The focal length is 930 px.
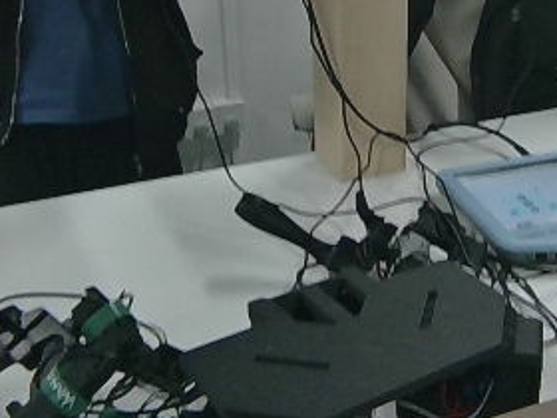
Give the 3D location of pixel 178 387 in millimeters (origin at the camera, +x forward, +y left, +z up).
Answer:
(761, 79, -141)

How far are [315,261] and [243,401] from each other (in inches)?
15.96

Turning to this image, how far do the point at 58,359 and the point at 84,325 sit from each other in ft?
0.10

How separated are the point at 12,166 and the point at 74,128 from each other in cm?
10.7

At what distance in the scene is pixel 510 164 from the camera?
1.15 meters

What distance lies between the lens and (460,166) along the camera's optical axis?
1.16 metres

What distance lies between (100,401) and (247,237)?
35.0cm

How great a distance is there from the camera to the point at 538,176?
1127 mm

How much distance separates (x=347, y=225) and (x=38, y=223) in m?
0.38

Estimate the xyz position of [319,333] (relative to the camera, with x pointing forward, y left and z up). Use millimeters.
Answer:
(690, -30, -91)

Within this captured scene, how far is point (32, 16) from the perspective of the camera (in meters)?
1.33

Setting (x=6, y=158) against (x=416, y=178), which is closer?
(x=416, y=178)

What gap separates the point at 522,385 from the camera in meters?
0.68

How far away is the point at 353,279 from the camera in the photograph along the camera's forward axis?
754mm

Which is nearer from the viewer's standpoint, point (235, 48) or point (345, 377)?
point (345, 377)

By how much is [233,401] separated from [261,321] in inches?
3.85

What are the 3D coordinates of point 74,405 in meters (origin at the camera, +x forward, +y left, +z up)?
(0.714, 0.151, -0.144)

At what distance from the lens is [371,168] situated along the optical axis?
47.44 inches

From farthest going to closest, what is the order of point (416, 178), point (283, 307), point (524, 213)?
point (416, 178) > point (524, 213) > point (283, 307)

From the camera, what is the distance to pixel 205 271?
1.02 meters

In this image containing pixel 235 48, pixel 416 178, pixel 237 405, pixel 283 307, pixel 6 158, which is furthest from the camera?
pixel 235 48

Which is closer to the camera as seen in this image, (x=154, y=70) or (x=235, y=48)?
(x=154, y=70)

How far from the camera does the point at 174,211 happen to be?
115.9 cm
